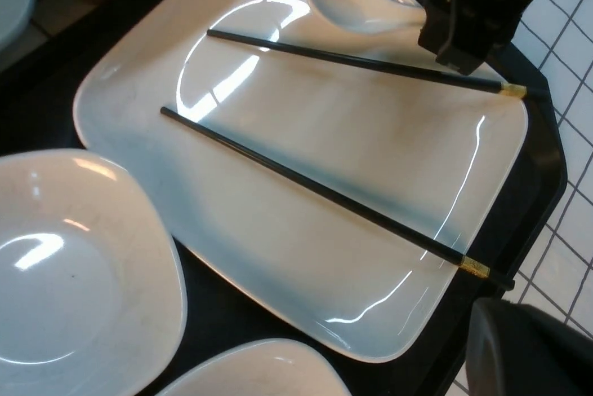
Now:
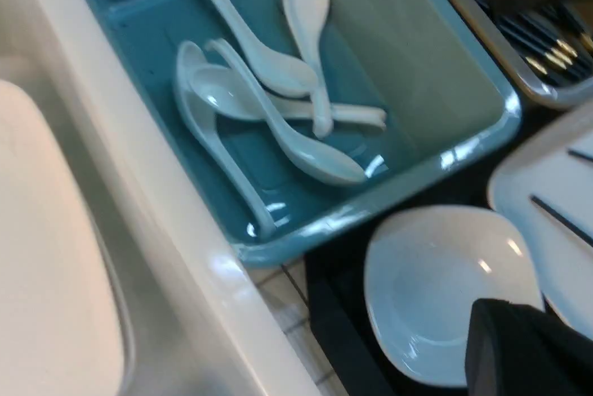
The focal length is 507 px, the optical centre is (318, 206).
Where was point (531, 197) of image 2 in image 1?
[161, 110]
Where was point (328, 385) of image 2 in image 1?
out of view
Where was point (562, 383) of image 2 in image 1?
on the gripper
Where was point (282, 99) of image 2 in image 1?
out of view
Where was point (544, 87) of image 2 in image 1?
out of view
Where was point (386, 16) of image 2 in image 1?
out of view
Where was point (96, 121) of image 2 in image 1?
out of view
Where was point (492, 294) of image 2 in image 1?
[115, 265]
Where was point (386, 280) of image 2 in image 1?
out of view
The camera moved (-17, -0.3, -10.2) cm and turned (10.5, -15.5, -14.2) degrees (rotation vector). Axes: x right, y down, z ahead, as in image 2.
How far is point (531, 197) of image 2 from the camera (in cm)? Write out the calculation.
Same point in image 1: (161, 110)
Lens distortion: small
Corrected for the turn = (161, 110) rotated by (-10.5, 15.5, 14.2) degrees = (319, 189)
Shift in x = 319 - 531 = -212 px
Pixels from centre = 319 - 318 = 1 px
Depth = (focal length × move right - pixels from centre × move ahead) / shift = (507 × (-17) - 1 × (-10.2)) / (-212) = (-8619 - (-10.2)) / (-212) = -8608.8 / (-212) = 40.6 cm
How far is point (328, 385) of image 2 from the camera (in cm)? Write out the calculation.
Same point in image 1: out of view, so can't triangulate
Estimated depth ≈ 33.5 cm
